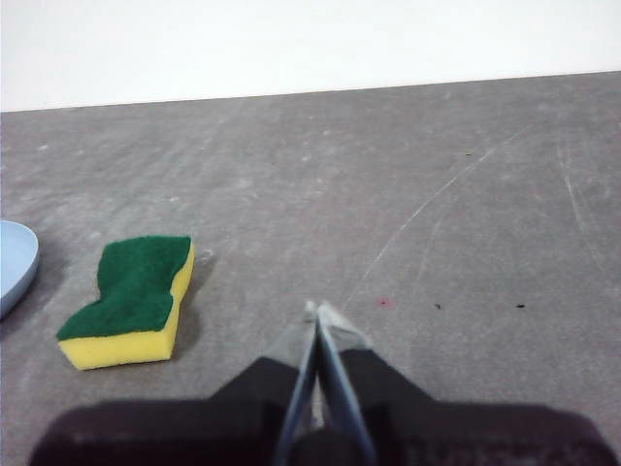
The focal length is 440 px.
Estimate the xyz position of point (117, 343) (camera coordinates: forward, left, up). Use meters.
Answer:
(0.264, 0.120, -0.067)

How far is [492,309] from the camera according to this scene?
0.958ft

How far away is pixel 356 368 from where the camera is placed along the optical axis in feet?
0.299

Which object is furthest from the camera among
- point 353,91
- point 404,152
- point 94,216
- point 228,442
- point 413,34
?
point 353,91

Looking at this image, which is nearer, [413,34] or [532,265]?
[532,265]

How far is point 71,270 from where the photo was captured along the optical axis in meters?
0.378

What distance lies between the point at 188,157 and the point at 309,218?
0.236m

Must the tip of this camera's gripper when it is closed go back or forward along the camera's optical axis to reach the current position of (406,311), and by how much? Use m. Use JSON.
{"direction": "forward", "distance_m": 0.164}

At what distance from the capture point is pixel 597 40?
26.15 inches

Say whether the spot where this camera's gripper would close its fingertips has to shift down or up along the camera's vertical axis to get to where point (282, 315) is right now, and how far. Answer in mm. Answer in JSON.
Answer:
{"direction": "down", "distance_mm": 33}

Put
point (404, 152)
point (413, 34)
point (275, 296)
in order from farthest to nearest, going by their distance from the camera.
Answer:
point (413, 34) > point (404, 152) > point (275, 296)

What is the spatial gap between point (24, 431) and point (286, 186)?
30.5 cm

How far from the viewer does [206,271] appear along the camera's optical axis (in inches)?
14.08

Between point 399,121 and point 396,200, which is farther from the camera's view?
point 399,121

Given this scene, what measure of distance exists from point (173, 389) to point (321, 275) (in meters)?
0.132

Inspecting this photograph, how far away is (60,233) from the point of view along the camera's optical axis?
432mm

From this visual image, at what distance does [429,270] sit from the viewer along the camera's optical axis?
1.086 ft

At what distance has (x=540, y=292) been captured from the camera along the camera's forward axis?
0.986ft

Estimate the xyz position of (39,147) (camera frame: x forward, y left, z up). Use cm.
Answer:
(65.3, 41.5, 12.6)

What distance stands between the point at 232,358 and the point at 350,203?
0.204 metres

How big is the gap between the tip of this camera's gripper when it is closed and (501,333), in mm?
185

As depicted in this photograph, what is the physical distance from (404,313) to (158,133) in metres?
0.506

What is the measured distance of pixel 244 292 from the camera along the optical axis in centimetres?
33.1

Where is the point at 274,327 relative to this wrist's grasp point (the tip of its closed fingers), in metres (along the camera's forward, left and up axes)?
(0.164, 0.030, -0.039)

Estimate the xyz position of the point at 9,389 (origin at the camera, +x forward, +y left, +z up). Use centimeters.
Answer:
(27.4, 19.4, -9.9)

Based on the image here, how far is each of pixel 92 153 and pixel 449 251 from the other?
1.660 feet
